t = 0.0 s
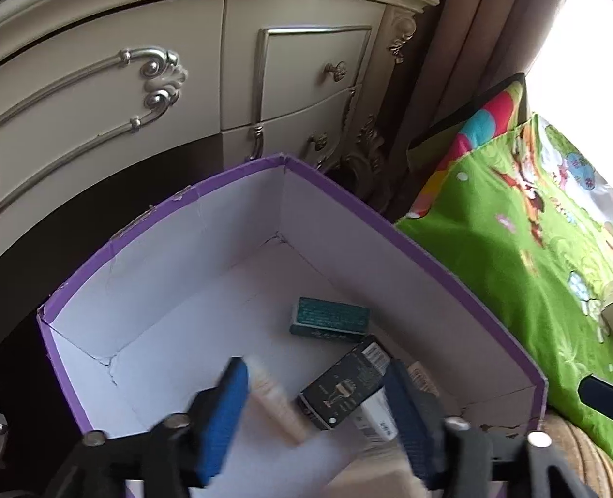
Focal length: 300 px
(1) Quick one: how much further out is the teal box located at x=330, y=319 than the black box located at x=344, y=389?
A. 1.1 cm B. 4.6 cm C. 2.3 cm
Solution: B.
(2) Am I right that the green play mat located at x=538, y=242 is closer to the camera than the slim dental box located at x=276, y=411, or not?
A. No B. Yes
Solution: A.
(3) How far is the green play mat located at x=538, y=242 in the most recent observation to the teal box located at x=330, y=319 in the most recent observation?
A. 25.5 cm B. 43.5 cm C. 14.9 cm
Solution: A.
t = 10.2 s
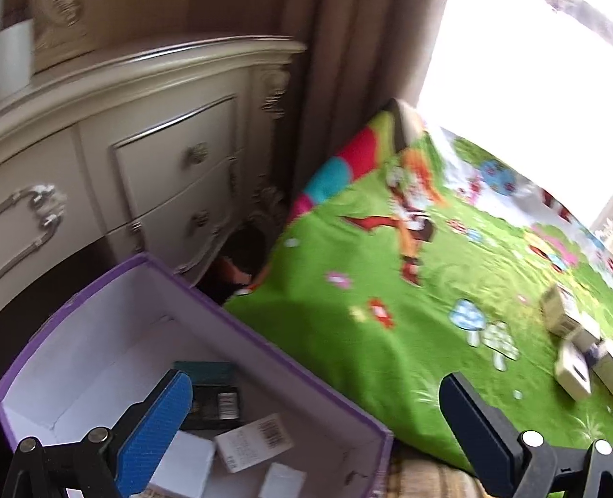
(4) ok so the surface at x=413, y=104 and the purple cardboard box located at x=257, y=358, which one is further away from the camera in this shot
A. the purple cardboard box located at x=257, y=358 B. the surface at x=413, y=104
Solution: B.
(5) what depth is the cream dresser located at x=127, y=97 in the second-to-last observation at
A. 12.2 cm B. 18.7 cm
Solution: B.
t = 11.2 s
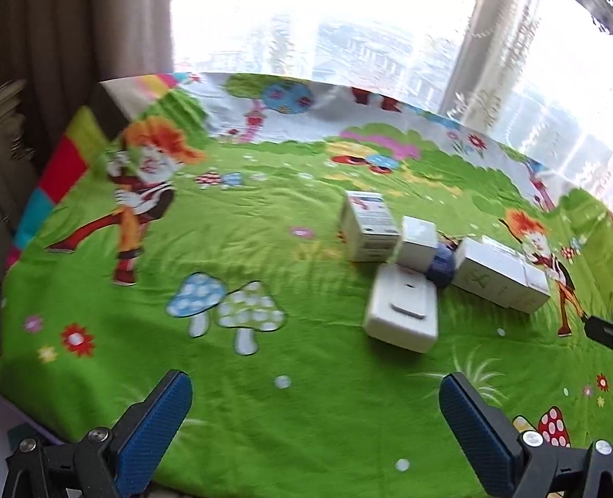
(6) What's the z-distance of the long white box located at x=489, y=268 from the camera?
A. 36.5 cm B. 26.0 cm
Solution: B.
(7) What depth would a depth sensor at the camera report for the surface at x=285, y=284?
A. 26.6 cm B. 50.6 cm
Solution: A.
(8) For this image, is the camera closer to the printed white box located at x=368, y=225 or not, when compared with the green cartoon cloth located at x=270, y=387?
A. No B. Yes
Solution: A.
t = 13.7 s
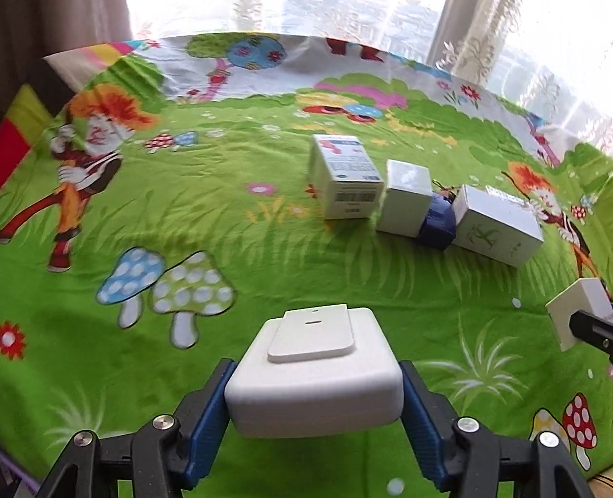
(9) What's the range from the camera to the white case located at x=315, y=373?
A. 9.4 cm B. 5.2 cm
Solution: A.
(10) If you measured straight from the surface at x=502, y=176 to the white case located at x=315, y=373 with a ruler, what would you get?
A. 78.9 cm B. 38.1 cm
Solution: B.
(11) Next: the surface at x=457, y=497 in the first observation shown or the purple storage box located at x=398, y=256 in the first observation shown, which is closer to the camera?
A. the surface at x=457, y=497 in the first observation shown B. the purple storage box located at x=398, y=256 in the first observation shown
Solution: A.
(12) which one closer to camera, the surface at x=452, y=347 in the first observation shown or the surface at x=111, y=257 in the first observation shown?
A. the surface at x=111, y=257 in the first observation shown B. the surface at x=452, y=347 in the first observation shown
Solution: A.
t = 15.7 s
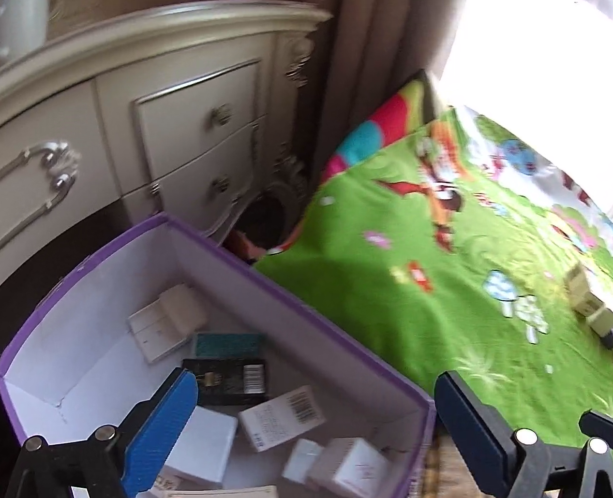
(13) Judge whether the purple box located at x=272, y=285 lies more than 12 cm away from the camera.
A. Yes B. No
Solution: A.
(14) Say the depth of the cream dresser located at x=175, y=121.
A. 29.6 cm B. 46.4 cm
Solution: A.
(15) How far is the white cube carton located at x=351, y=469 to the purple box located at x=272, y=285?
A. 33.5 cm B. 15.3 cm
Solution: B.
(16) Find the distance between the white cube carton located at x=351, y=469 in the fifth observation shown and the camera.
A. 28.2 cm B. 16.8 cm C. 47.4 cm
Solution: B.
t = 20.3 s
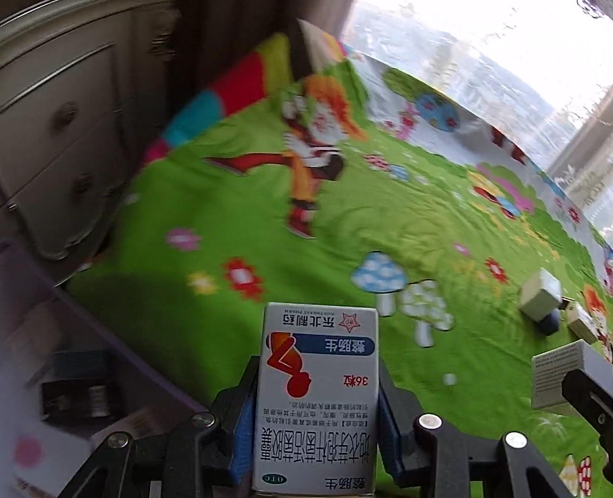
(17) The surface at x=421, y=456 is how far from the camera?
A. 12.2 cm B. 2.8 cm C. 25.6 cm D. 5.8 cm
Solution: D.
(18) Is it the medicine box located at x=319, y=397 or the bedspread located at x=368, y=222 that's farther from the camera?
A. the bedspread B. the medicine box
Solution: A.
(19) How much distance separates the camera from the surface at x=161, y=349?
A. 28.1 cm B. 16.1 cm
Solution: B.
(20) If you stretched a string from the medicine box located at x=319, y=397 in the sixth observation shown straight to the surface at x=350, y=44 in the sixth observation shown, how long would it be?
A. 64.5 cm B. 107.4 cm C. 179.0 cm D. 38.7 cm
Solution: A.
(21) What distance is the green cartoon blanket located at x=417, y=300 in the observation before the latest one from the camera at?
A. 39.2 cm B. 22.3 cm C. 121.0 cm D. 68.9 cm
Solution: B.
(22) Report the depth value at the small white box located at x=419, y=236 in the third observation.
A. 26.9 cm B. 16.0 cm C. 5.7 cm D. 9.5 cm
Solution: A.
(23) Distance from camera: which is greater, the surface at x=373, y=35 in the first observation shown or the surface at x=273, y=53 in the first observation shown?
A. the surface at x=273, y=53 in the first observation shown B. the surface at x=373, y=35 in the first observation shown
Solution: B.
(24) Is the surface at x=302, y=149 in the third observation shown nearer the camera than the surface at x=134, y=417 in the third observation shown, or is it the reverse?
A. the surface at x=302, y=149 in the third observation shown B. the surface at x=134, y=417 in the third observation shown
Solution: B.
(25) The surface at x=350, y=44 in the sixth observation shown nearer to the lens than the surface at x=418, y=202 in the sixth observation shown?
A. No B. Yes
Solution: A.
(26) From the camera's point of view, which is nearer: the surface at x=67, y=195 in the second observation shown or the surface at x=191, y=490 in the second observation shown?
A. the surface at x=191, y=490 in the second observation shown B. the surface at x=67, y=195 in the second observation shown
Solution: A.
